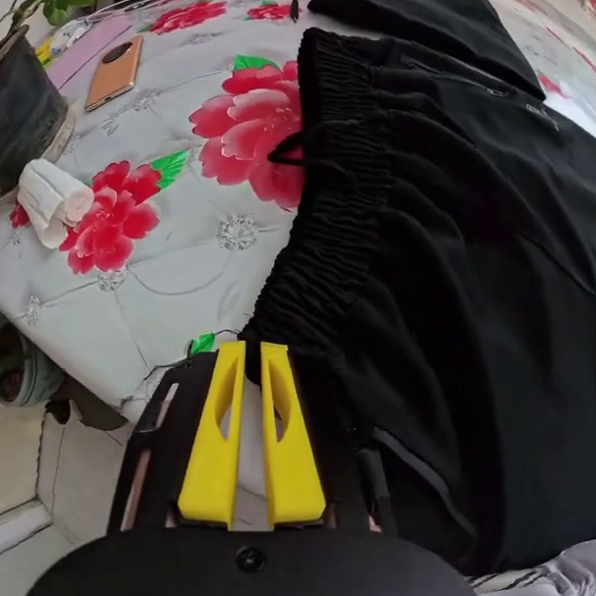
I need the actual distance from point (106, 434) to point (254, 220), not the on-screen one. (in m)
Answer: 1.423 metres
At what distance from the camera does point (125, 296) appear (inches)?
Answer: 9.1 inches
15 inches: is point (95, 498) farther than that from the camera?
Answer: Yep
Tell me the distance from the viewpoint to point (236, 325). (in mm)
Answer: 222 millimetres
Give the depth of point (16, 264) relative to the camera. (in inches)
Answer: 9.8 inches
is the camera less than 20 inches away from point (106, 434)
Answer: Nope
